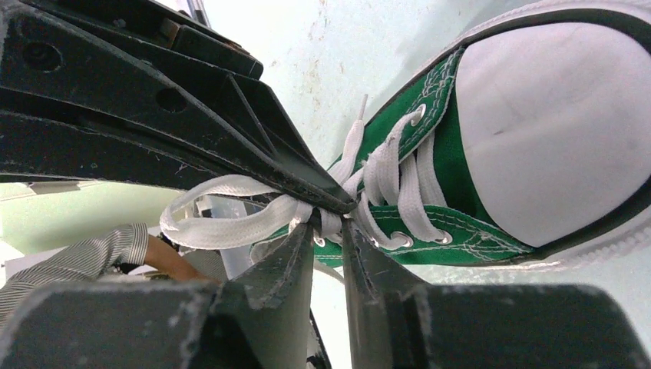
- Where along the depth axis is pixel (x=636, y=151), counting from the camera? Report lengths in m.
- 0.073 m, roughly.
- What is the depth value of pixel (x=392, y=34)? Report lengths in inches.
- It's 7.4 in away.
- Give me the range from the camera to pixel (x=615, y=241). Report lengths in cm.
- That's 8.7 cm.
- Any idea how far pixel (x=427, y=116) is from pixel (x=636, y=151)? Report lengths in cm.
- ~6.0 cm
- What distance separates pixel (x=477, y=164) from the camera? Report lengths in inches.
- Looks like 4.1 in.
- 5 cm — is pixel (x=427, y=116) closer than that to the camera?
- No.
